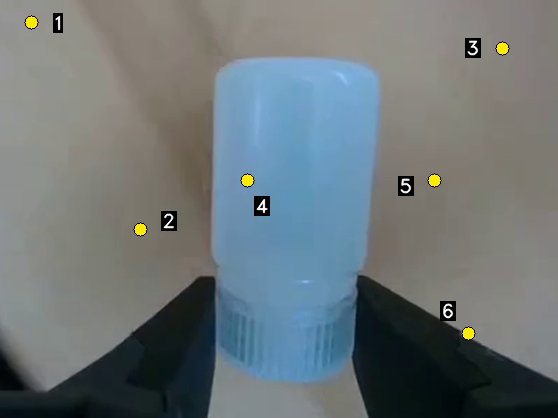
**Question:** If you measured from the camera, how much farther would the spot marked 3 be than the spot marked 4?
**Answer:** roughly 2.0 cm

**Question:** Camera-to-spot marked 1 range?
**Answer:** roughly 10.5 cm

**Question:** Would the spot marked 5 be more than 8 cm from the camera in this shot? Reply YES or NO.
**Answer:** YES

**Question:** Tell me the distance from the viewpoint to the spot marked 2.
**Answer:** roughly 11.7 cm

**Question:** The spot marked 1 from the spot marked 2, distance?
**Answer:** roughly 5.7 cm

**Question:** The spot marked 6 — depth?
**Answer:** roughly 12.7 cm

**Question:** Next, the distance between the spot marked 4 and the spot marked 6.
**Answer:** roughly 7.9 cm

